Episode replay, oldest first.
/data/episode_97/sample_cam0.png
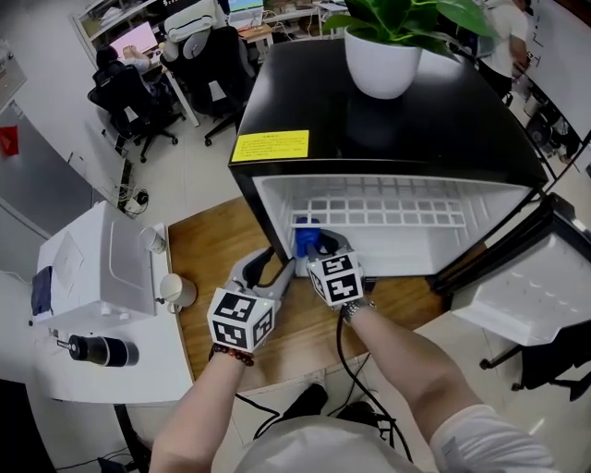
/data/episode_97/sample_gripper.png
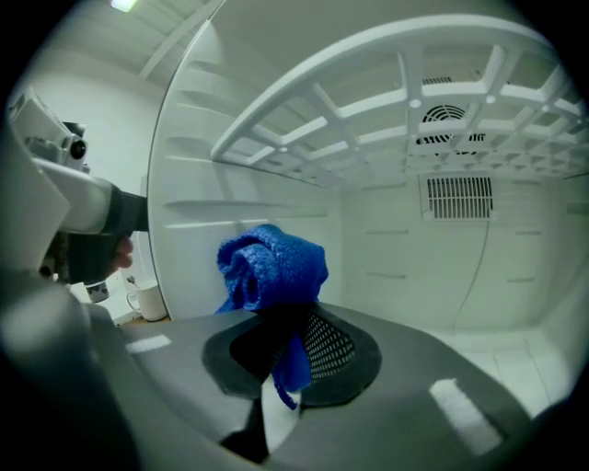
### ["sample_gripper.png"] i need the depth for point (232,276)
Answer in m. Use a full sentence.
Point (232,276) is at a depth of 0.090 metres.

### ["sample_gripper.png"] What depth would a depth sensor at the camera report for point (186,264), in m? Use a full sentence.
The distance from the camera to point (186,264) is 0.067 metres.

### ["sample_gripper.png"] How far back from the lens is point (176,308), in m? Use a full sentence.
From the lens, point (176,308) is about 0.060 metres away.

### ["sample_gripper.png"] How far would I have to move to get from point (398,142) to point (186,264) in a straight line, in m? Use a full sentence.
The real-world distance between point (398,142) and point (186,264) is approximately 0.148 metres.

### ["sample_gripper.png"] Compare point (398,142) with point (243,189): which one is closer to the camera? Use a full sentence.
Of point (243,189) and point (398,142), the one nearer the lens is point (398,142).

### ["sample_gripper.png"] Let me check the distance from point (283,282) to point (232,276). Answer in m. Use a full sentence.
Measured point to point, point (283,282) and point (232,276) are 0.038 metres apart.

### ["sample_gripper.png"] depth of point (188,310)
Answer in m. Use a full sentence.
In camera coordinates, point (188,310) has a depth of 0.065 metres.

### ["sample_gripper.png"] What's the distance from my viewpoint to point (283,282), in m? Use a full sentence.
In camera coordinates, point (283,282) has a depth of 0.082 metres.

